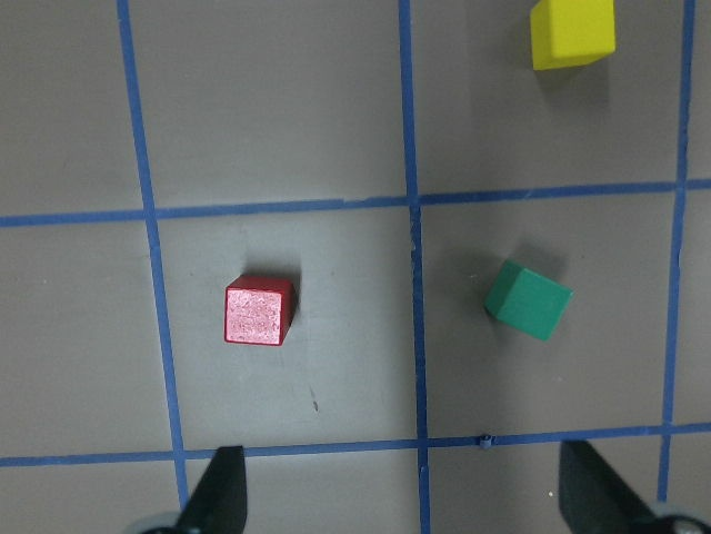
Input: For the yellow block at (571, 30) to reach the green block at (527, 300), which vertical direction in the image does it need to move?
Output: down
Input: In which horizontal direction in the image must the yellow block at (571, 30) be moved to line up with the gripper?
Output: left
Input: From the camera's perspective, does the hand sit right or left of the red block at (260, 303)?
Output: right
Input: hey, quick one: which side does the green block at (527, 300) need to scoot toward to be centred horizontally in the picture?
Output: left
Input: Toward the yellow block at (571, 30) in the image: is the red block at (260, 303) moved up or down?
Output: up
